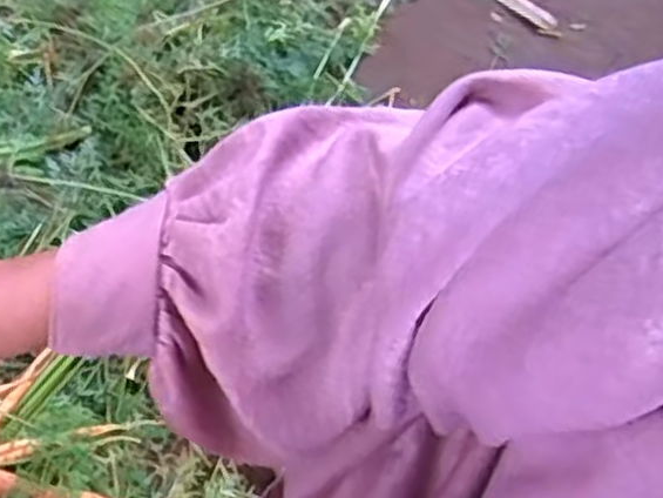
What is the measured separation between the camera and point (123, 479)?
75.2 centimetres

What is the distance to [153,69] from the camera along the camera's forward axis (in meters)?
0.826

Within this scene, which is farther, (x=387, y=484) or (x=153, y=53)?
(x=153, y=53)

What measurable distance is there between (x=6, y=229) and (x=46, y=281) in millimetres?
474

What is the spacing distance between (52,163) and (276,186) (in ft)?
1.639

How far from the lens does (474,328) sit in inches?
12.05

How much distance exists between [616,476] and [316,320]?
144 mm

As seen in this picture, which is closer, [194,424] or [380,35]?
[194,424]

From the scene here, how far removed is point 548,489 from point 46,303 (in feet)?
0.683

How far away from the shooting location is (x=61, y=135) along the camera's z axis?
33.26 inches

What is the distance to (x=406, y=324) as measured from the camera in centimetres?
35.1

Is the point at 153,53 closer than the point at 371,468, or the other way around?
the point at 371,468

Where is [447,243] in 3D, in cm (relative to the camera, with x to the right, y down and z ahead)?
(4.3, -0.2, 32.8)

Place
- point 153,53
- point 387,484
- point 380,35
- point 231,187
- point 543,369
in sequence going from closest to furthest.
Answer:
point 543,369 → point 231,187 → point 387,484 → point 153,53 → point 380,35

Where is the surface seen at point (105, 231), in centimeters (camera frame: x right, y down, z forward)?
(-9.9, -0.7, 36.9)

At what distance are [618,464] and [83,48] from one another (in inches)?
28.94

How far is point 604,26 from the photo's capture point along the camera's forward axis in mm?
1013

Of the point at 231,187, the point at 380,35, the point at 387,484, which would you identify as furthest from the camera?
the point at 380,35

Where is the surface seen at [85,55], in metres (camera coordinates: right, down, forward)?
(-0.254, -0.199, 0.862)

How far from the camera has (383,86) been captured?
0.963 m

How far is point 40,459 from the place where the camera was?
734 mm

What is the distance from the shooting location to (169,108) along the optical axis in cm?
79.9

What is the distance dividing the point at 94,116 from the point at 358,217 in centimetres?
56.0
